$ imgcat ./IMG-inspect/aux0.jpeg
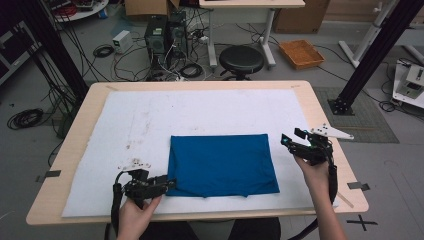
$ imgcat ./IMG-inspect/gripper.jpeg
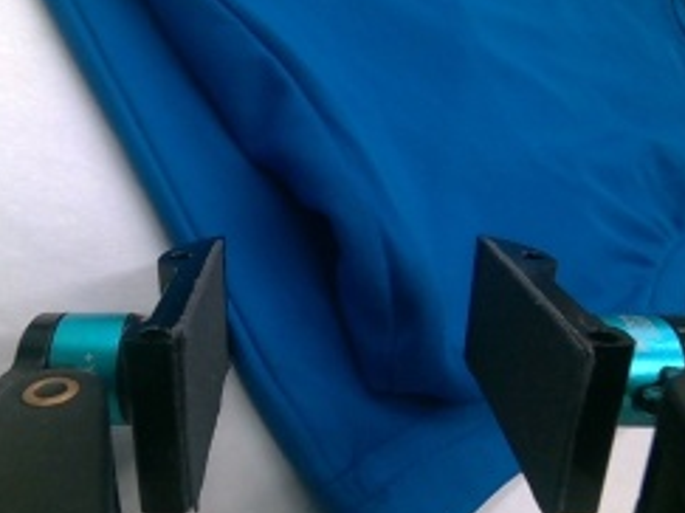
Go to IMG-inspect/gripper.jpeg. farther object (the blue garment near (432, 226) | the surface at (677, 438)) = The blue garment near (432, 226).
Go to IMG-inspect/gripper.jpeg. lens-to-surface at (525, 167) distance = 190 mm.
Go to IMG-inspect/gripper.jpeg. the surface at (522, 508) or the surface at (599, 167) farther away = The surface at (599, 167).
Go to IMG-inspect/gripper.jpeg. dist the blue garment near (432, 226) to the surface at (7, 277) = 96 mm.
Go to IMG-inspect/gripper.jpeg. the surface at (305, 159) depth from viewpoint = 113 mm.
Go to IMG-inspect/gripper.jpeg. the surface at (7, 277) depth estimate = 94 mm.
